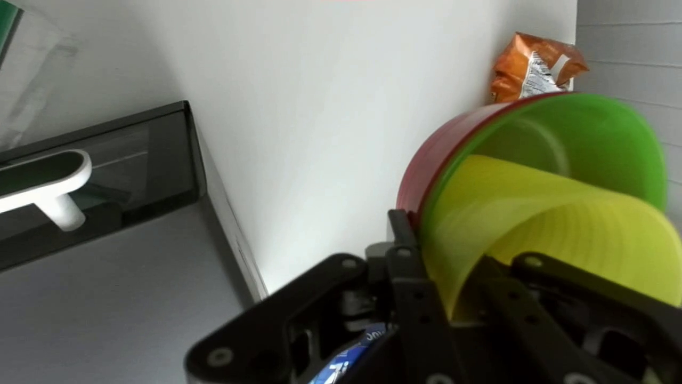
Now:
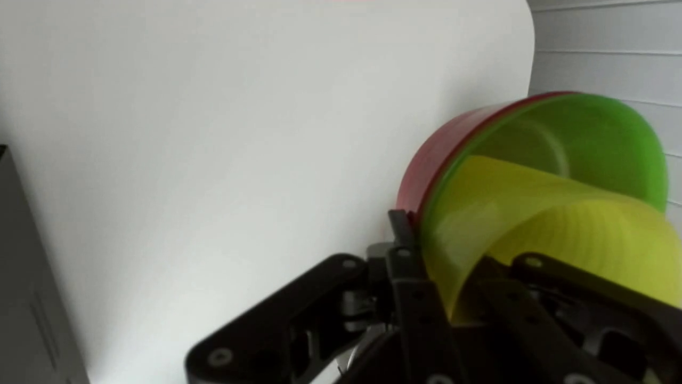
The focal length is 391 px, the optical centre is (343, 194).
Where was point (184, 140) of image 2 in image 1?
[292, 80]
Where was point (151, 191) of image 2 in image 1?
[275, 124]
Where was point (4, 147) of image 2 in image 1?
[186, 102]
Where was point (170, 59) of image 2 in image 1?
[274, 17]
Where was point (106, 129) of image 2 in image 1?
[239, 81]
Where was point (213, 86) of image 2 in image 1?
[307, 32]
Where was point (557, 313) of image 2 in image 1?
on the gripper
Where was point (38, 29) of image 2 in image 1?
[188, 14]
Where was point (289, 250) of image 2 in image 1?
[381, 160]
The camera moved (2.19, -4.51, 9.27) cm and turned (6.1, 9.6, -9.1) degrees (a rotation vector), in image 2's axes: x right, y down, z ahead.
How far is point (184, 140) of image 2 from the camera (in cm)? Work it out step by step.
Same point in image 1: (292, 80)
Lens distortion: small
With the camera's turn undone = (292, 80) rotated by (-6.1, -9.6, 9.1) degrees = (242, 109)
Shift in x = 242 - 184 = 58 px
Pixels from centre = 242 - 343 = -101 px
Depth = (focal length * move right - pixels from centre * move ahead) / shift = (391 * 2.19 - (-101) * 9.27) / 58 = (856.29 - (-936.27)) / 58 = 1792.56 / 58 = 30.9 cm
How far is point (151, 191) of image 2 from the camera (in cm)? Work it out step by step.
Same point in image 1: (275, 124)
Lens distortion: small
With the camera's turn undone = (275, 124) rotated by (-6.1, -9.6, 9.1) degrees = (216, 149)
Shift in x = 216 - 151 = 65 px
Pixels from centre = 216 - 343 = -127 px
Depth = (focal length * move right - pixels from centre * move ahead) / shift = (391 * 2.19 - (-127) * 9.27) / 65 = (856.29 - (-1177.29)) / 65 = 2033.58 / 65 = 31.3 cm
